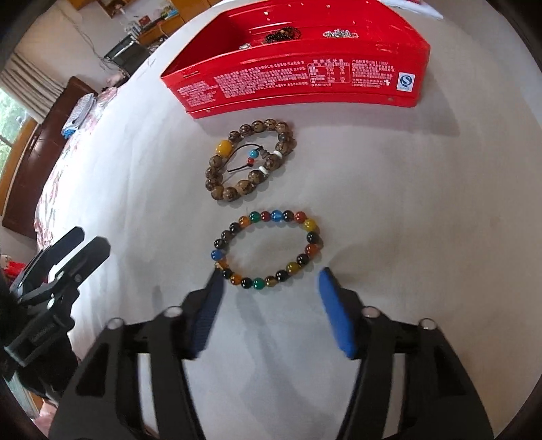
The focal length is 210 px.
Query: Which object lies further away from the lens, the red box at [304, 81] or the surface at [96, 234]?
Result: surface at [96, 234]
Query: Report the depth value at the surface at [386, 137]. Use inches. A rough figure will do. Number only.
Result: 5
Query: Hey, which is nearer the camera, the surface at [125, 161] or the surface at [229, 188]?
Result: surface at [229, 188]
